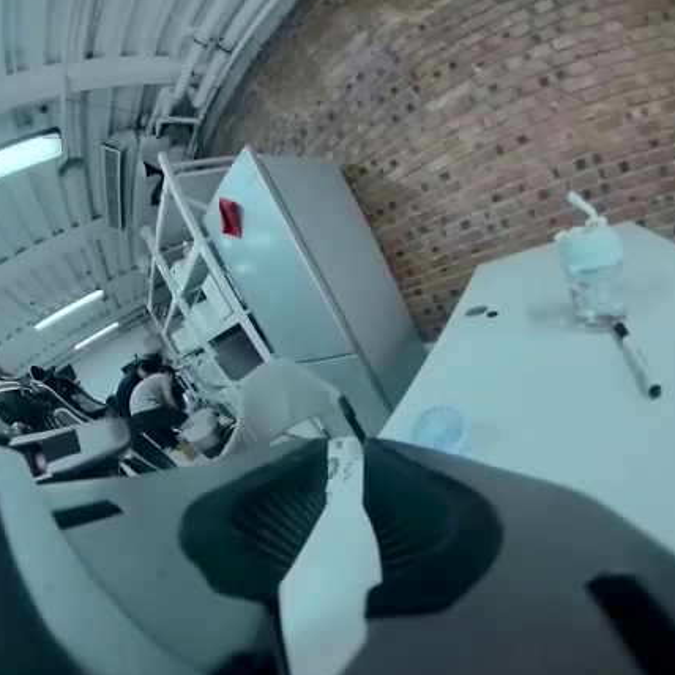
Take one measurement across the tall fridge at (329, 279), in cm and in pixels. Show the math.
Physical span ≈ 69.1 cm
Opposite edges: (256, 319), (380, 252)
Span in pixels = √((380 − 256)² + (319 − 252)²) = 141 px
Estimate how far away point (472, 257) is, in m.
1.039
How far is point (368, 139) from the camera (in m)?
1.023
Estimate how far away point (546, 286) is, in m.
0.469
